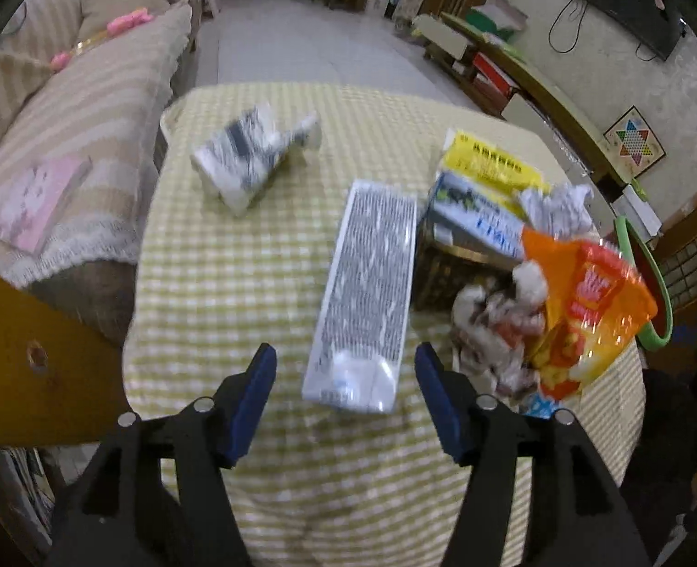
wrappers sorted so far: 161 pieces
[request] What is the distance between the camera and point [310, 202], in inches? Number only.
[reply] 7.7
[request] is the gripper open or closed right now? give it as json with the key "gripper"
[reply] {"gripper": "open"}
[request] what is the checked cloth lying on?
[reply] on top of a table
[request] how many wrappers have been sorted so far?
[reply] 161 wrappers have been sorted so far.
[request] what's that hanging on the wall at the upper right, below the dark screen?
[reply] it's a board with a colourful star pattern, like a chinese checkers board.
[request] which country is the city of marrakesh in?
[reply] morocco
